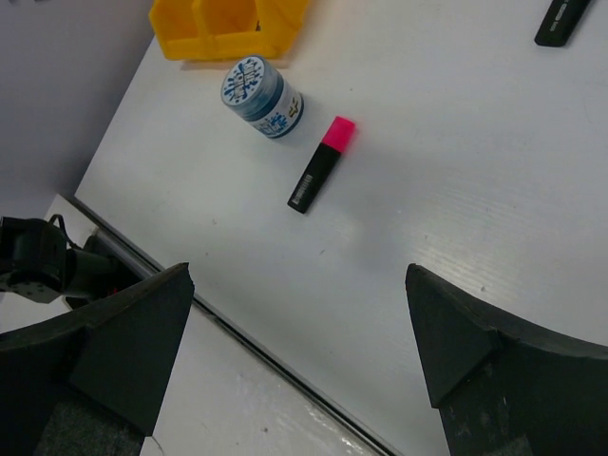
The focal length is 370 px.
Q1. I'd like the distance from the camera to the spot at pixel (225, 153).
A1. 48.2 cm

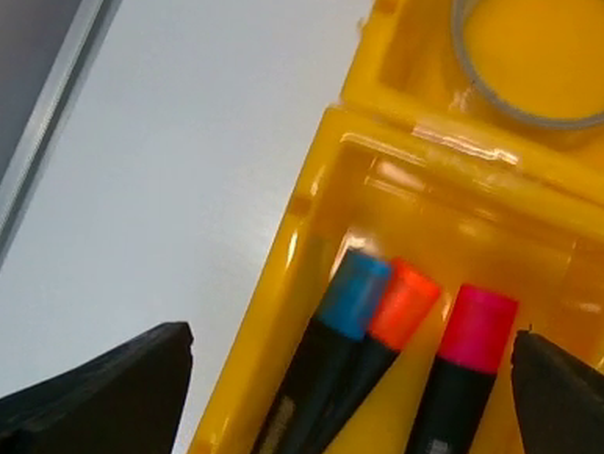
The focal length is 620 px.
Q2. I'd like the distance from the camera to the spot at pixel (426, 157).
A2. 19.8 cm

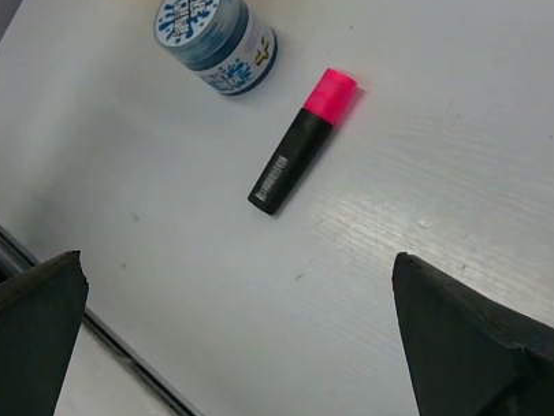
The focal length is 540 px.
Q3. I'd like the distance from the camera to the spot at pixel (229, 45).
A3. 36.9 cm

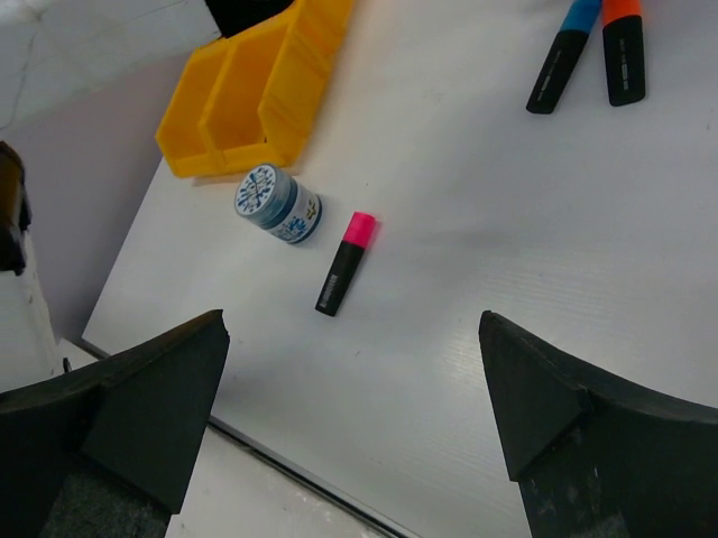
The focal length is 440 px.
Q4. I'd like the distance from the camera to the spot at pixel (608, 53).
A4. 34.4 cm

